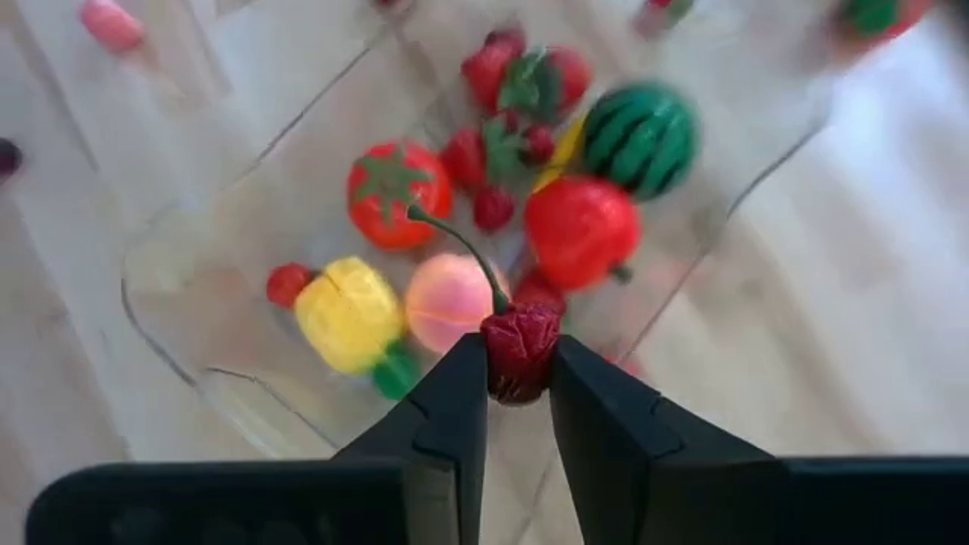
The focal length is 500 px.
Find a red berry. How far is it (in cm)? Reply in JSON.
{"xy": [291, 277], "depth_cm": 24.7}
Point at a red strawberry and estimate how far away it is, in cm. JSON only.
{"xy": [492, 202], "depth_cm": 27.1}
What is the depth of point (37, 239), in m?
0.267
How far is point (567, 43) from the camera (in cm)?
31.2
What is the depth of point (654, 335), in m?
0.288
